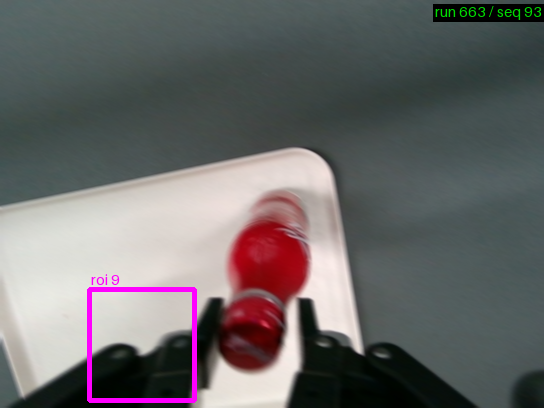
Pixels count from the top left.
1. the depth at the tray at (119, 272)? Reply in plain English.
The tray at (119, 272) sits about 33.4cm away.
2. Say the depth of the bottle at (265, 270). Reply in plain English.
Roughly 15.7cm from the viewpoint.
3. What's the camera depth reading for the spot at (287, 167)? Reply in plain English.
The spot at (287, 167) sits about 30.7cm away.
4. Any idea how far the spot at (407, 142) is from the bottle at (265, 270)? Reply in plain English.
They're about 20.8cm apart.
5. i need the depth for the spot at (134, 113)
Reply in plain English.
30.8cm.
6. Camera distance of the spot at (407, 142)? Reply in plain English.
29.8cm from the camera.
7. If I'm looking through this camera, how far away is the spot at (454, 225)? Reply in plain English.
30.7cm from the camera.
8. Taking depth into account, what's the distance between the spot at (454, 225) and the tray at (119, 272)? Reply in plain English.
Just about 33.3cm.
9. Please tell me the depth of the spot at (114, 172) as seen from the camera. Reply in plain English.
About 31.8cm.
